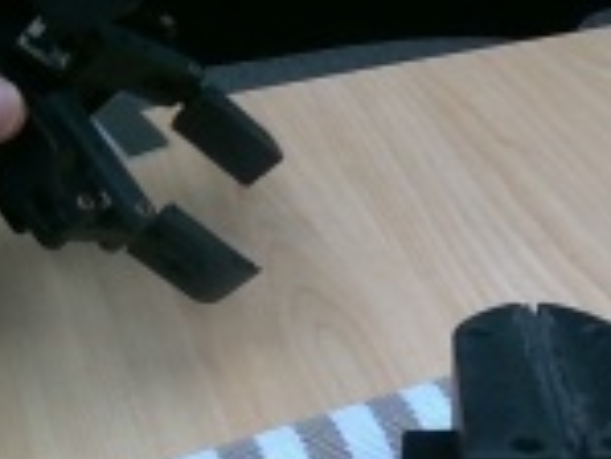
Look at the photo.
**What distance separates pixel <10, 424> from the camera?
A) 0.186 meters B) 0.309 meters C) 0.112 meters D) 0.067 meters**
B

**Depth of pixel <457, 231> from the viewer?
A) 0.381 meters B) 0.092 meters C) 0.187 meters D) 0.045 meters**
A

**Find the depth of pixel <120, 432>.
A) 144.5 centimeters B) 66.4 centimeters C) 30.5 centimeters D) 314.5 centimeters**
C

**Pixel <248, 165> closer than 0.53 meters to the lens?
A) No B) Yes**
B

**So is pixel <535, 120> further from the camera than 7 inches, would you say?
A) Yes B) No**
A

